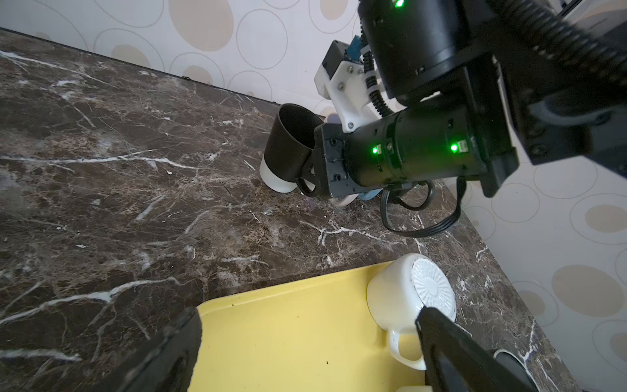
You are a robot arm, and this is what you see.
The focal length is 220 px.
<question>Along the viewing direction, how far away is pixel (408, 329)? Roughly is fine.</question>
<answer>28 cm.</answer>
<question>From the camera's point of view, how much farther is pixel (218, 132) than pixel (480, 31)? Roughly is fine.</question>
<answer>27 cm.</answer>
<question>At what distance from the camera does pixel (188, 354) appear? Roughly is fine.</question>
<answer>8 cm.</answer>
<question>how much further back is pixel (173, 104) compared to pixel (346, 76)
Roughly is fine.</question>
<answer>15 cm.</answer>
